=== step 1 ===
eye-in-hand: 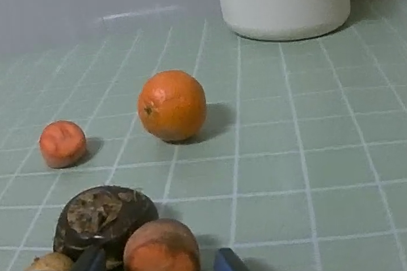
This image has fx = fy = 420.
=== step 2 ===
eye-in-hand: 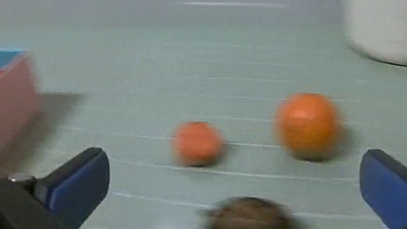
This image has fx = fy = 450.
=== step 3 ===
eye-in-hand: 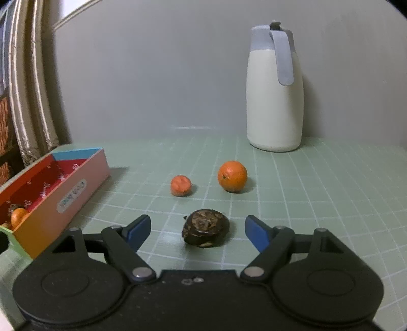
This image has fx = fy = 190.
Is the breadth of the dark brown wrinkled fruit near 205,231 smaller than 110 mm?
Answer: Yes.
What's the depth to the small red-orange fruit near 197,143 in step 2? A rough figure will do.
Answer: Around 292 mm.
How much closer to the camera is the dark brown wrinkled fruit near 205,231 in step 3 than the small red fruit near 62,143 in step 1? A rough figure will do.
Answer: 87 mm.
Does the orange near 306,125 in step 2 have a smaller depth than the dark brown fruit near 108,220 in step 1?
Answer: No.
